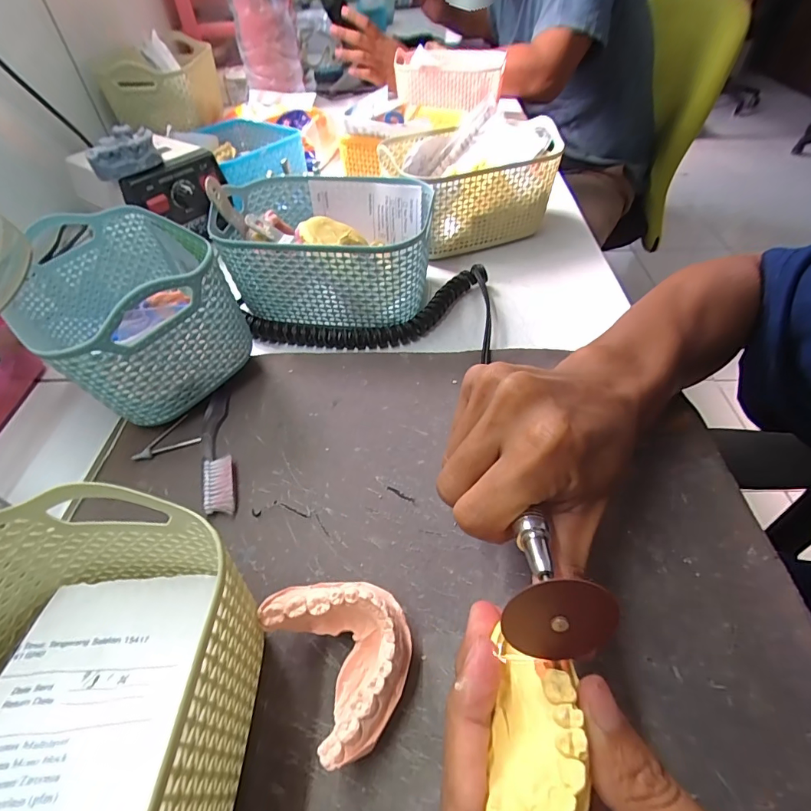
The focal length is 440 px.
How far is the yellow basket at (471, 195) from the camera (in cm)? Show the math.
Endpoints: (382, 176), (561, 139)
Real size ≈ 19.1 cm
Size in pixels = √((561 - 382)² + (176 - 139)²) = 183 px
Depth = focal length · real size / size in pixels = 440 · 19.1 / 183 = 45.9 cm
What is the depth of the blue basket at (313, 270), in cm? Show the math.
Endpoints: (207, 231), (430, 237)
Real size ≈ 19.0 cm
Size in pixels = √((430 - 207)² + (237 - 231)²) = 223 px
Depth = focal length · real size / size in pixels = 440 · 19.0 / 223 = 37.5 cm
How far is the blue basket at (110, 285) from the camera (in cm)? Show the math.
Endpoints: (26, 230), (232, 376)
Real size ≈ 18.2 cm
Size in pixels = √((232 - 26)² + (376 - 230)²) = 252 px
Depth = focal length · real size / size in pixels = 440 · 18.2 / 252 = 31.8 cm
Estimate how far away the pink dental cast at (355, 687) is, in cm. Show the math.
Endpoints: (291, 586), (364, 756)
Real size ≈ 8.2 cm
Size in pixels = √((364 - 291)² + (756 - 586)²) = 185 px
Depth = focal length · real size / size in pixels = 440 · 8.2 / 185 = 19.5 cm
